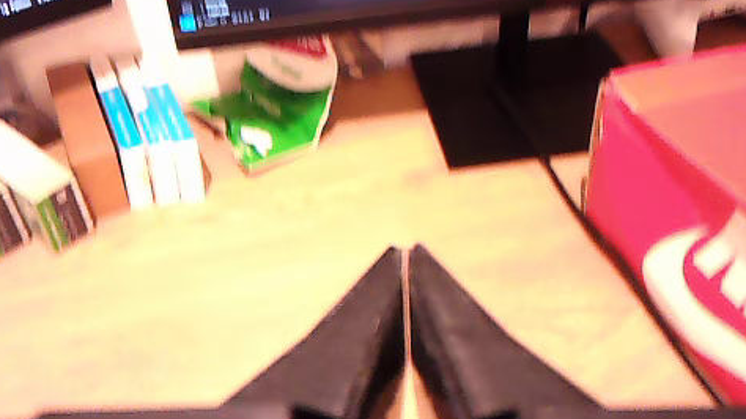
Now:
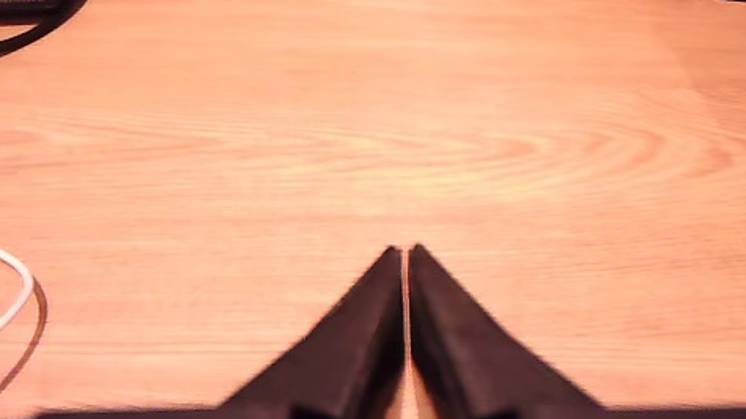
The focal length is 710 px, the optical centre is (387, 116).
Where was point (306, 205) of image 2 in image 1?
out of view
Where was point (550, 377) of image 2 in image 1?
on the gripper
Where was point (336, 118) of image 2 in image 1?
hidden
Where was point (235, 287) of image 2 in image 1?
out of view
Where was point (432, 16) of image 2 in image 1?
[208, 256]
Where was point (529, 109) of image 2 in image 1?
hidden
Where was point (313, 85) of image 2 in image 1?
[100, 381]
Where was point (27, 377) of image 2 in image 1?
out of view
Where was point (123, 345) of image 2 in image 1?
out of view
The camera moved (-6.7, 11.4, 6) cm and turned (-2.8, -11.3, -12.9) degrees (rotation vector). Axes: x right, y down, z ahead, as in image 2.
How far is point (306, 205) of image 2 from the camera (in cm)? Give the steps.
Same point in image 1: out of view, so can't triangulate
Estimated depth: about 30.1 cm
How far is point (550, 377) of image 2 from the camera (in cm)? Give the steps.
Same point in image 1: it moves with the camera, so can't triangulate
Estimated depth: about 8.5 cm
